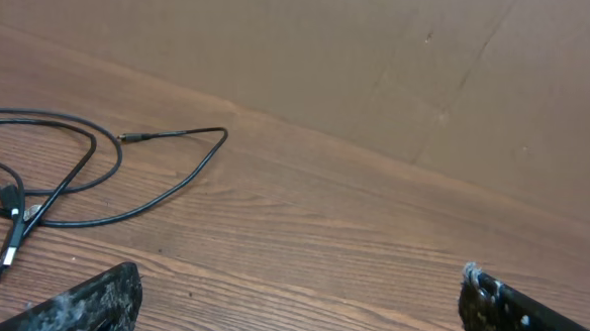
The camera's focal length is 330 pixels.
The surface at column 79, row 133 has a depth from the camera of 385 millimeters.
Of the surface at column 183, row 267 and the surface at column 324, row 182, nearest the camera position is the surface at column 183, row 267.
The camera is separated from the surface at column 70, row 75 by 487 millimeters.
The surface at column 299, row 61 has a depth from the camera of 569 millimeters.
The surface at column 378, row 80 sits 584 millimeters from the camera.
The camera is separated from the surface at column 310, row 308 by 291 millimeters.
The distance of the surface at column 70, row 75 from the surface at column 324, row 182 is about 404 millimeters.
